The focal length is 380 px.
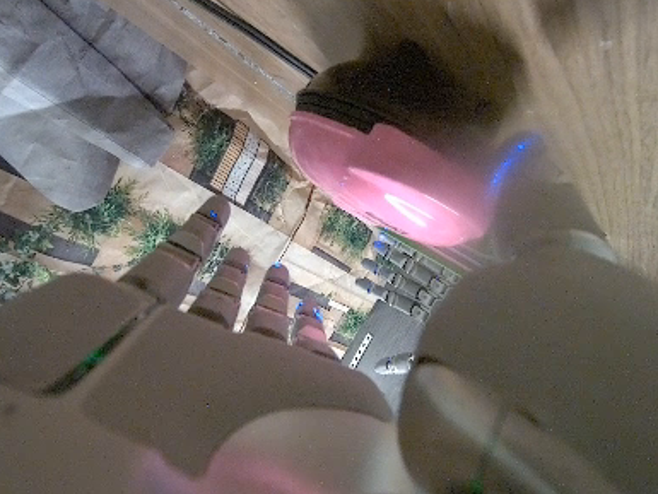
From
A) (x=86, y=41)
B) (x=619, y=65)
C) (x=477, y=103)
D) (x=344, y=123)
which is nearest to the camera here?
(x=619, y=65)

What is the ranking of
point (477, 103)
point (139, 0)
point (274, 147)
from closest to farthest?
point (477, 103), point (139, 0), point (274, 147)

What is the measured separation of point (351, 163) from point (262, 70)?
0.843 ft

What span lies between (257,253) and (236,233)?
0.07 meters

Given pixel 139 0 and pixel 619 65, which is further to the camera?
pixel 139 0

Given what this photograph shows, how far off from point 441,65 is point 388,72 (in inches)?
1.04

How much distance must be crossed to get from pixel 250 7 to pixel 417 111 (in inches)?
5.51

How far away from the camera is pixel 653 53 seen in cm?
11.5

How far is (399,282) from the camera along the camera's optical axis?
52.0 cm

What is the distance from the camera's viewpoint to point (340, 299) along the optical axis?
1079mm

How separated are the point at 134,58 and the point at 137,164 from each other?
0.14 metres

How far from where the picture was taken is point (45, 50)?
1.516 ft

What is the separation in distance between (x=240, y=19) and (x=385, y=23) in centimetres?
13.3

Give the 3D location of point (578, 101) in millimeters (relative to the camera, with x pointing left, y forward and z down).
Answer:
(-96, 156, -52)

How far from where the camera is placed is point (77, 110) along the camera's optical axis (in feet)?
1.69

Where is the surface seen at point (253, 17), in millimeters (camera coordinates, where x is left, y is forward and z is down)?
(50, 246, -139)

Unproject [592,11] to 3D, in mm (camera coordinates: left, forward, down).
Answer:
(-72, 111, -61)

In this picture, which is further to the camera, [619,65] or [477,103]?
[477,103]

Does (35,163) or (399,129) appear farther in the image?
(35,163)

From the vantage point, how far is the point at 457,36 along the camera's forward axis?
154 millimetres

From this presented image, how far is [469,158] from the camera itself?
6.01 inches

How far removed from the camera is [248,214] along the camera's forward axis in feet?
2.46

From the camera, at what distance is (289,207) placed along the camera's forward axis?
82.1cm
